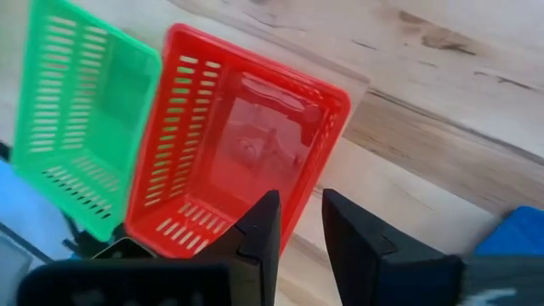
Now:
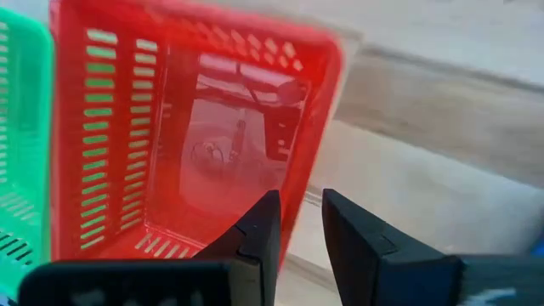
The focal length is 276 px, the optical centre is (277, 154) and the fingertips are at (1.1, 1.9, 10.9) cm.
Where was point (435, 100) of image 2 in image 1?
[416, 135]
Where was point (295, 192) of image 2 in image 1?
[305, 188]
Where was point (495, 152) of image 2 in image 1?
[455, 179]
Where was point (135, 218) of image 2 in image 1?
[179, 190]
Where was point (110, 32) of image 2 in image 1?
[195, 58]
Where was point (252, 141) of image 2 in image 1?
[279, 145]
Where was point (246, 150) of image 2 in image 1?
[273, 150]
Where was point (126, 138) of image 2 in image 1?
[188, 130]
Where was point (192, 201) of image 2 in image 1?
[224, 182]
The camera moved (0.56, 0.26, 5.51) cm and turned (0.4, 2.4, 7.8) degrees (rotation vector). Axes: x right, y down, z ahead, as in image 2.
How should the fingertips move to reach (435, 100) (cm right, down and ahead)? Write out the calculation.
Match in image 1: (416, 135)
Lens distortion: small
With the camera's turn undone = (416, 135) rotated by (-0.4, -2.4, -7.8) degrees = (398, 120)
Disparity in x = 398 − 435 = -37 px
Pixels from centre = 398 − 277 = 121 px
Depth = (focal length × move right − pixels from centre × move ahead) / disparity = (276 × 0.56 − 121 × 5.51) / (-37) = (154.56 − 666.71) / (-37) = -512.15 / (-37) = 13.8 cm
Right of the camera = (x − centre x) × depth / focal length = (435 − 277) × 13.8 / 276 = 7.9 cm
Down from the camera = (y − centre y) × depth / focal length = (100 − 154) × 13.8 / 276 = -2.7 cm
From the fingertips = (right, down, depth) − fingertips = (7.9, -2.7, 13.8) − (1.1, 1.9, 10.9) = (6.8, -4.6, 2.9) cm
Would closing now pinch that exact spot? no
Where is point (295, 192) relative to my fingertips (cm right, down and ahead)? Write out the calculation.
Match in image 1: (305, 188)
Lens distortion: small
With the camera's turn undone = (305, 188) rotated by (-0.4, -2.4, -7.8) degrees = (298, 187)
Disparity in y = 187 − 192 = -5 px, too small to triangulate
Estimated depth ≈ 14.5 cm
Right of the camera = (x − centre x) × depth / focal length = (295 − 277) × 14.5 / 276 = 0.9 cm
Down from the camera = (y − centre y) × depth / focal length = (192 − 154) × 14.5 / 276 = 2.0 cm
From the fingertips = (right, down, depth) − fingertips = (0.9, 2.0, 14.5) − (1.1, 1.9, 10.9) = (-0.2, 0.1, 3.6) cm
Would closing now pinch that exact spot? no
